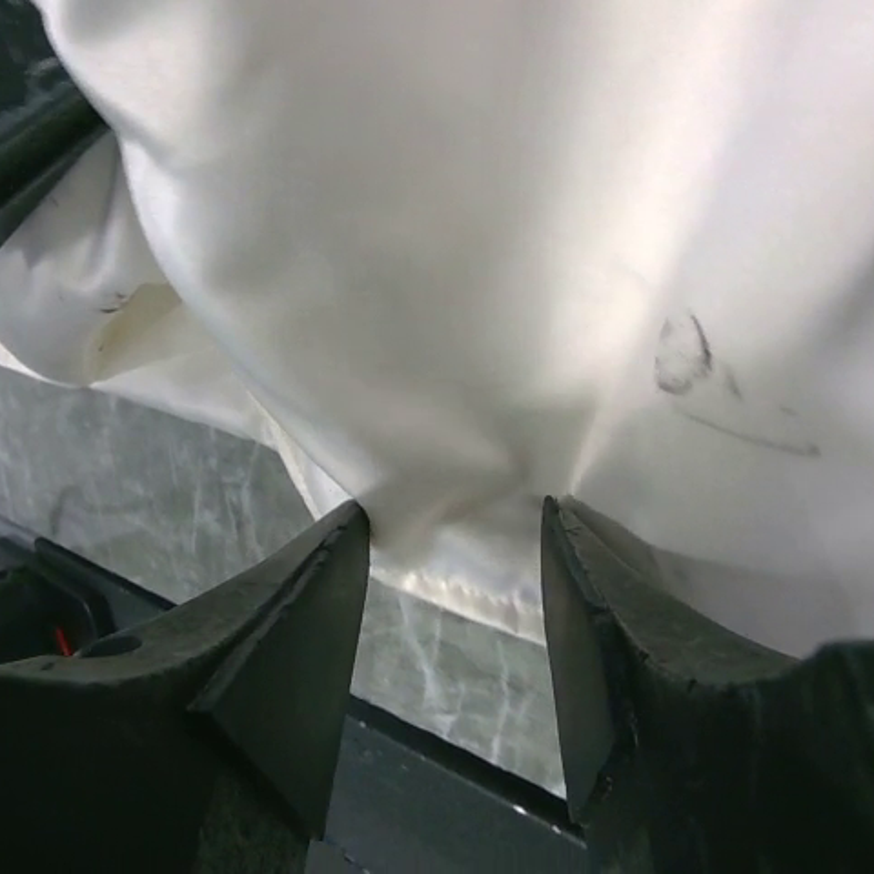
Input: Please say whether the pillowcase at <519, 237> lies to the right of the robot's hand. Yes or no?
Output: Yes
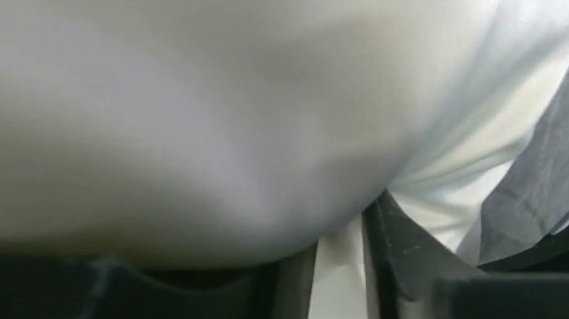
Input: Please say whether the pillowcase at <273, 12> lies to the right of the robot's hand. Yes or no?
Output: No
